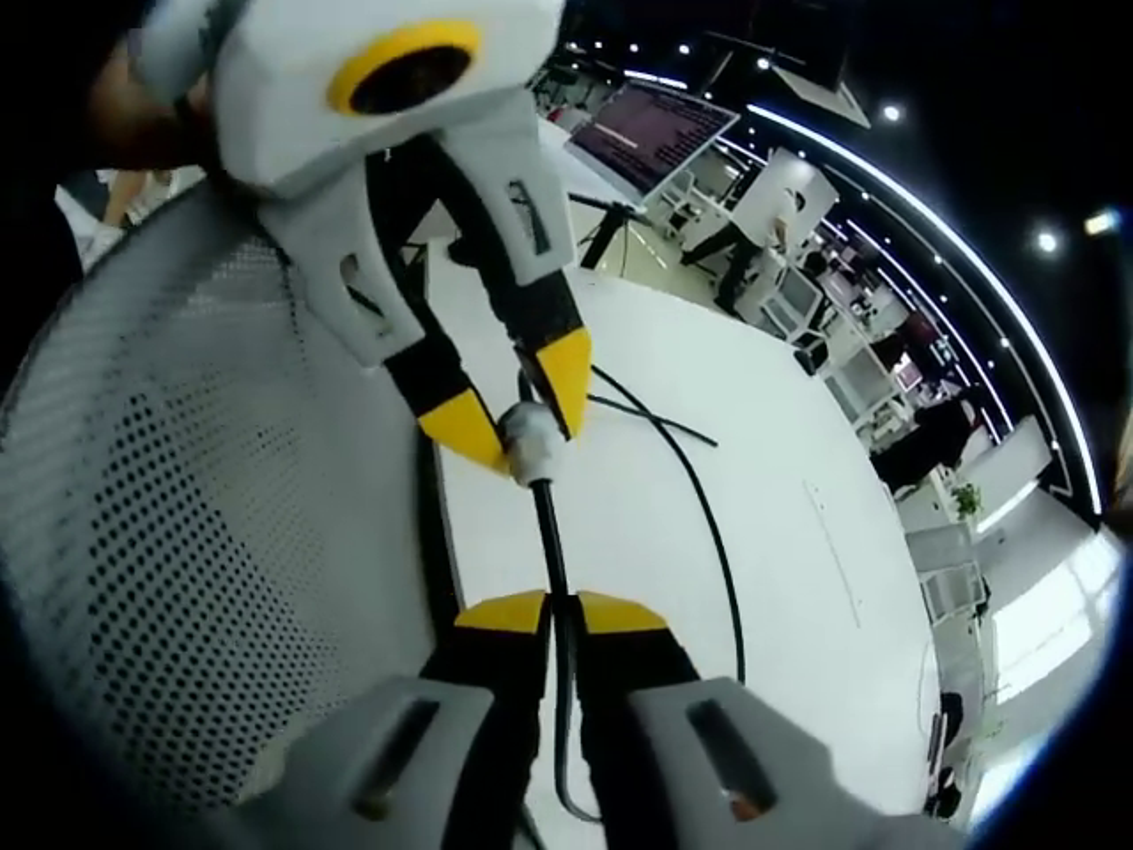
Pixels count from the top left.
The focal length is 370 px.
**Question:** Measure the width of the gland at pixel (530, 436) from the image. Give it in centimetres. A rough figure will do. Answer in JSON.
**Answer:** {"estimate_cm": 2}

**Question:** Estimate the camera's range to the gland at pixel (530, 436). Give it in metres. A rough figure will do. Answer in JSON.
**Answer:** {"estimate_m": 0.14}

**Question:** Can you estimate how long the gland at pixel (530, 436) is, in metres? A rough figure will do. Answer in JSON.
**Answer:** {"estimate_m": 0.03}

